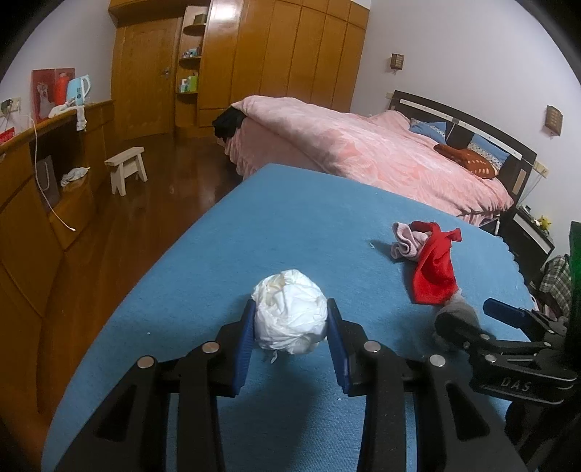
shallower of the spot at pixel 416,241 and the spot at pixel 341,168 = The spot at pixel 416,241
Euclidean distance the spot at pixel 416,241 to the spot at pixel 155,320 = 268 millimeters
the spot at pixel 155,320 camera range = 139 millimeters
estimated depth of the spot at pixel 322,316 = 108 millimeters
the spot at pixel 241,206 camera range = 279 millimeters
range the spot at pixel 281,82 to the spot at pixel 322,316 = 3131 millimeters
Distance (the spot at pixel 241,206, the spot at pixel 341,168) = 330 millimeters
